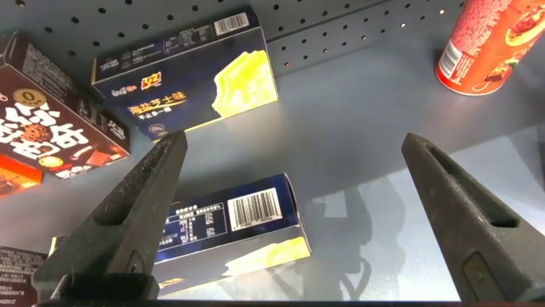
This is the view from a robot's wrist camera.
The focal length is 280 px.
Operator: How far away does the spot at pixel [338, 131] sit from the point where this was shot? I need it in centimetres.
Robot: 30 cm or so.
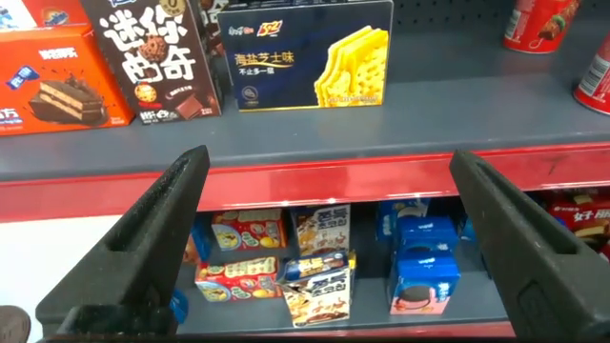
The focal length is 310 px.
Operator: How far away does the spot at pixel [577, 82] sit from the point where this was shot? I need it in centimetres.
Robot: 36 cm or so.
